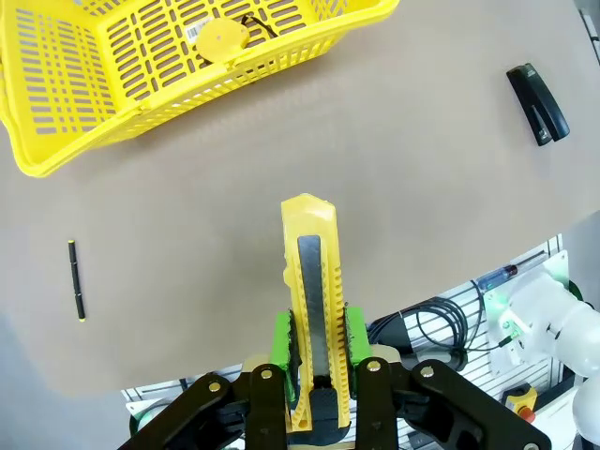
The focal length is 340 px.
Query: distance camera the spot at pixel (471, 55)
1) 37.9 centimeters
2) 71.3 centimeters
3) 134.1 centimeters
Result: 1)
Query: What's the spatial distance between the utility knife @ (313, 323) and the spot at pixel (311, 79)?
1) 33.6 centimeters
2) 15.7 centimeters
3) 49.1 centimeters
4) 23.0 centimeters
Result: 1)
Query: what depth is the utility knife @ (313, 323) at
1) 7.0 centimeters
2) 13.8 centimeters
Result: 2)
